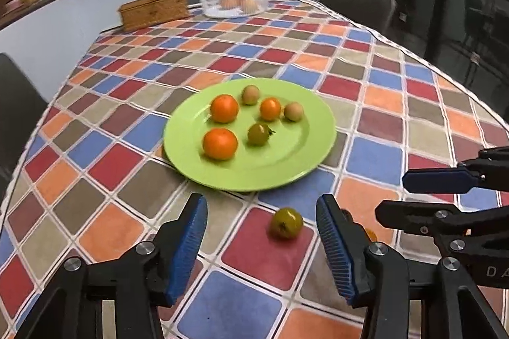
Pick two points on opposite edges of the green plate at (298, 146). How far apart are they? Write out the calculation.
Real size ≈ 21.7 cm
Edge pixels: (164, 134), (335, 134)
Size in the image = 335 − 164 = 171 px
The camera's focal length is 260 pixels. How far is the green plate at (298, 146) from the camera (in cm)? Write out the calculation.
Distance = focal length × real size / size in the image = 260 × 21.7 / 171 = 33.0 cm
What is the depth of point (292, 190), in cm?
27.1
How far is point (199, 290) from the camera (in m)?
0.191
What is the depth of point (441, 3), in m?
1.080
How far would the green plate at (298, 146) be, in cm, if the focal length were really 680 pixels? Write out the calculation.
Distance = focal length × real size / size in the image = 680 × 21.7 / 171 = 86.3 cm
